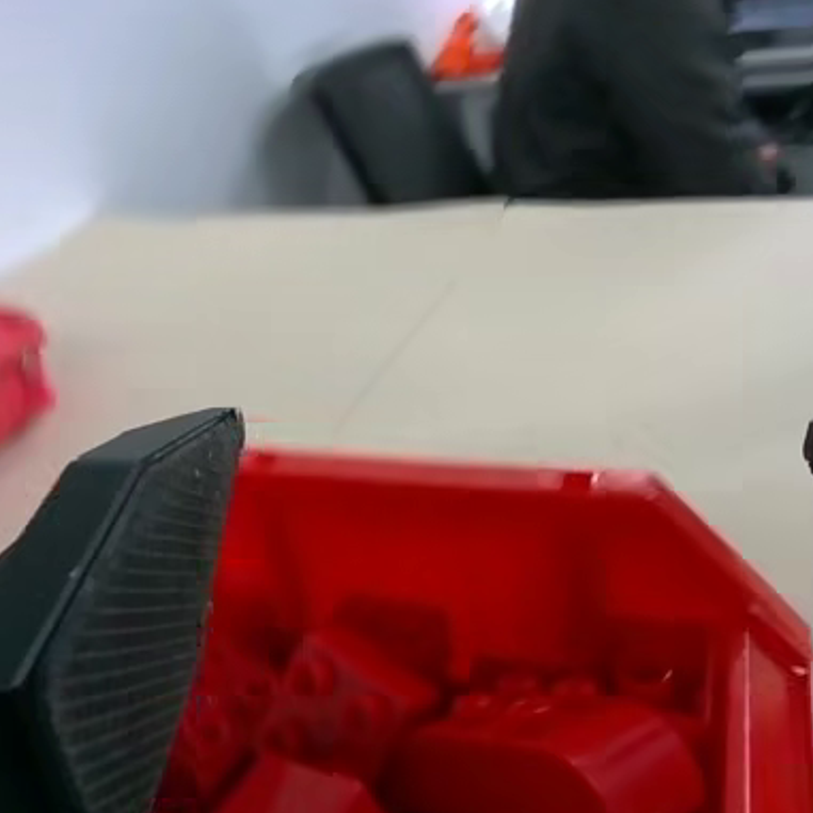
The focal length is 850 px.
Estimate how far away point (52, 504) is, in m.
0.071
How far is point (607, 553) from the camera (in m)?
0.211
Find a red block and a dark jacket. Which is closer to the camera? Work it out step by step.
Red block: pixel (291, 809), depth ≈ 18.9 cm
Dark jacket: pixel (619, 94), depth ≈ 87.3 cm
Comparison: 18.9 < 87.3
Closer: red block
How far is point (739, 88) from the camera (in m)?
0.869
